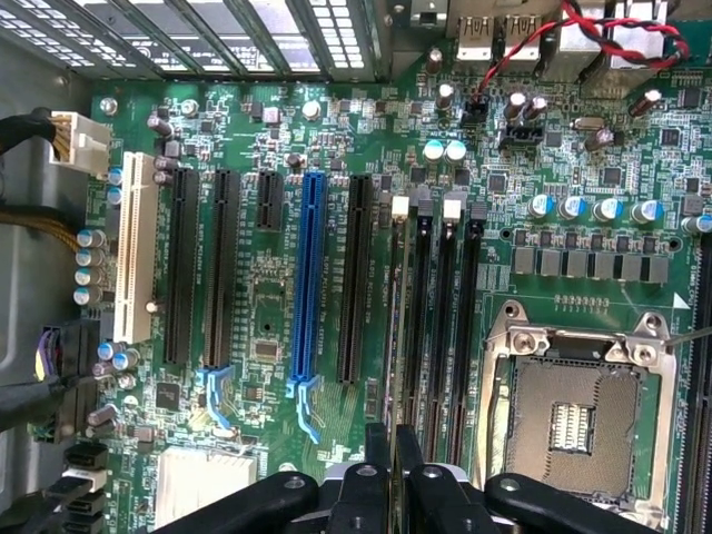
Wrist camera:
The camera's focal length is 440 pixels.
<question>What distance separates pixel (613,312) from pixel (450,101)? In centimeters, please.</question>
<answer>About 11.1 cm apart.</answer>
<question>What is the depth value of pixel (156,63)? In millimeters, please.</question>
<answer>Somewhere near 191 mm.</answer>
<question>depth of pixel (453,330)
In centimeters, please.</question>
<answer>18.9 cm or so.</answer>
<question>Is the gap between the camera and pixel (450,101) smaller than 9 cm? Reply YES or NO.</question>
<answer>NO</answer>
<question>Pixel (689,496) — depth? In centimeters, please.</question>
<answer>17.7 cm or so.</answer>
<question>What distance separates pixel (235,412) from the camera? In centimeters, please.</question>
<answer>Approximately 20.5 cm.</answer>
